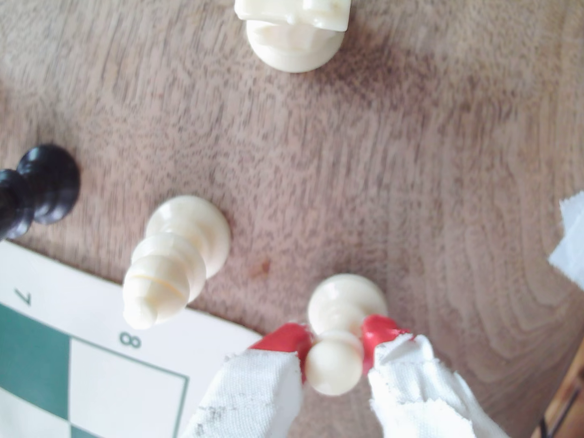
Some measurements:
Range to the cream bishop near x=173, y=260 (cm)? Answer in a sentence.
The camera is 9.2cm from the cream bishop near x=173, y=260.
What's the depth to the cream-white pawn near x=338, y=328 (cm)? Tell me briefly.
Maybe 10.7cm.
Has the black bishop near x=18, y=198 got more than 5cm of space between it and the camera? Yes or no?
Yes
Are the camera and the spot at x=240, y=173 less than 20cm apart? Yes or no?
Yes
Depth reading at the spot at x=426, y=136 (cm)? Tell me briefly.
Around 11.1cm.
